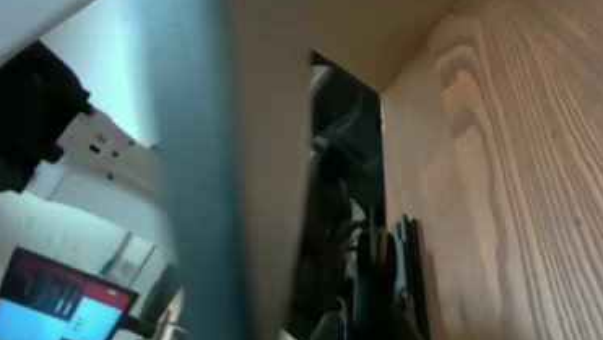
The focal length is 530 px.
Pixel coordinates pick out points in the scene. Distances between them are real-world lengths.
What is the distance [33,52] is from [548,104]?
17.00 inches

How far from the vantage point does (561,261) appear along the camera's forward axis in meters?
0.381

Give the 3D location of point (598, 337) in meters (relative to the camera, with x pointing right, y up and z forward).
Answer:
(0.192, -0.109, 0.323)

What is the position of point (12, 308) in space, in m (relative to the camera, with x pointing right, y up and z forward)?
(-0.913, -0.438, 1.832)

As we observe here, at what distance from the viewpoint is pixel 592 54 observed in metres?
0.452

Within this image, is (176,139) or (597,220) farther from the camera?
(597,220)

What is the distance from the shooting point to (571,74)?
1.537 ft

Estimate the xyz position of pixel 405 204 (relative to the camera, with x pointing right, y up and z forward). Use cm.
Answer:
(13.4, -4.3, 66.5)

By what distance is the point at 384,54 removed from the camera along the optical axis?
2.963 feet

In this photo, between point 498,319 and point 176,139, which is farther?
point 498,319

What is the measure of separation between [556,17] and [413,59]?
0.365m

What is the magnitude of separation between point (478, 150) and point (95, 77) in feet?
8.349

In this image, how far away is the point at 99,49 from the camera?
8.831ft

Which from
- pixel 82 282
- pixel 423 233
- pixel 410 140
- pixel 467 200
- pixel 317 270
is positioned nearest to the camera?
pixel 317 270

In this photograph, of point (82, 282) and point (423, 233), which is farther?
point (82, 282)

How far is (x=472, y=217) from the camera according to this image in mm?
517

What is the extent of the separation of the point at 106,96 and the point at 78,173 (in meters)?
2.590

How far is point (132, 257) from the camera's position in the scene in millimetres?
3366

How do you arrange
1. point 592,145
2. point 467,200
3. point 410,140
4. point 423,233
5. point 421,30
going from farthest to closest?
1. point 421,30
2. point 410,140
3. point 423,233
4. point 467,200
5. point 592,145

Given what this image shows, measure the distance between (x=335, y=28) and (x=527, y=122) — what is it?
46.1 cm

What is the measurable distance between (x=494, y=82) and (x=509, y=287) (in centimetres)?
26.9

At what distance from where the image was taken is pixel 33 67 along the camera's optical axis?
37.9 centimetres

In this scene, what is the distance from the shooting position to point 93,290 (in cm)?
172.9
